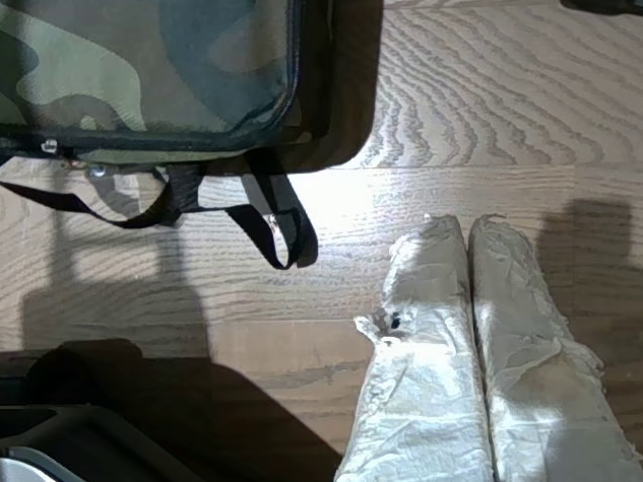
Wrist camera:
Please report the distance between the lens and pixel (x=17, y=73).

Roughly 42.0 cm.

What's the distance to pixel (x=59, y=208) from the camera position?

Roughly 60.2 cm.

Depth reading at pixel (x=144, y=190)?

Roughly 59.6 cm.

